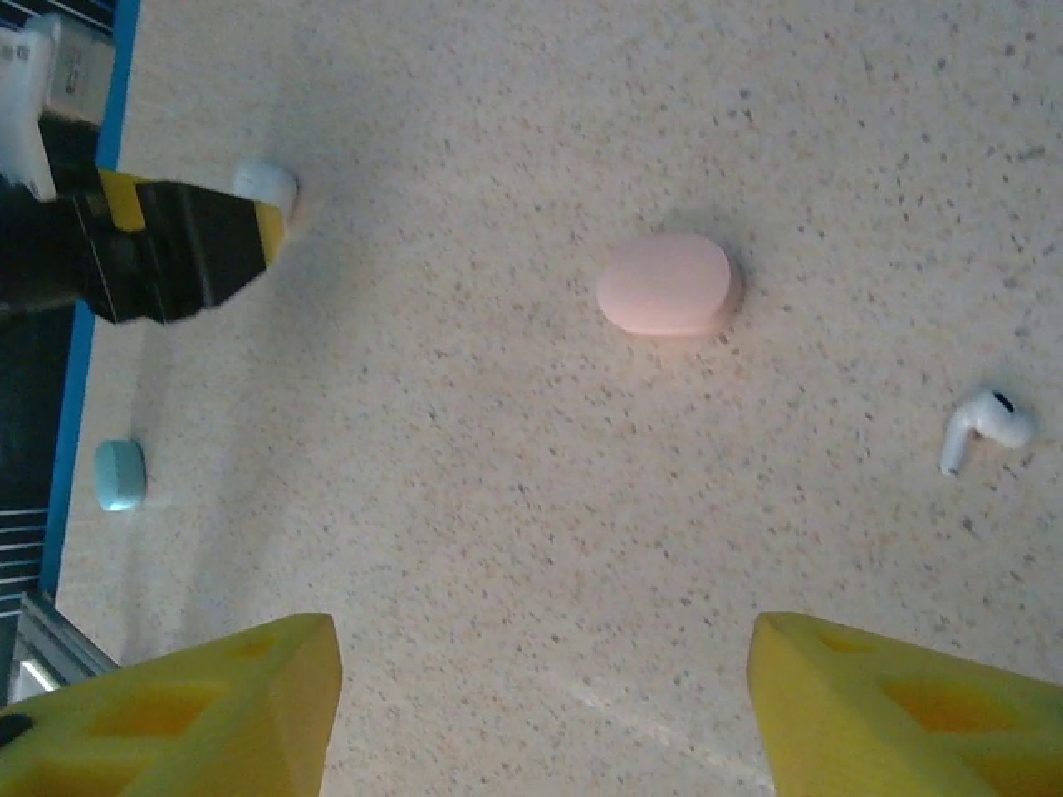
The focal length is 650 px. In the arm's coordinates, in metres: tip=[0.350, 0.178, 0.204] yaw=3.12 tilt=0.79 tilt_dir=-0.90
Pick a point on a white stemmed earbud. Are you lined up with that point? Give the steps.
White stemmed earbud: at (990, 415)
Where the gripper would land if lowered vertically: (813, 540)
Error right in the picture: about 0.061 m
Error up in the picture: about 0.043 m
Picture right, in the arm's axes = (cos(yaw), sin(yaw)) = (cos(3.12), sin(3.12)) = (-1.000, 0.022)
Picture up, in the arm's axes = (-sin(yaw), cos(yaw)) = (-0.022, -1.000)
Move = error right * picture right + error up * picture up = 0.061 * (-1.000, 0.022) + 0.043 * (-0.022, -1.000) = (-0.062, -0.042) m
Goal = tip + move = (0.350, 0.178) + (-0.062, -0.042) = (0.288, 0.136) m
Distance to move = sqrt((-0.062)^2 + (-0.042)^2) = 0.075 m
Lined up (within 0.02 m)? 0.075 >= 0.02, so no
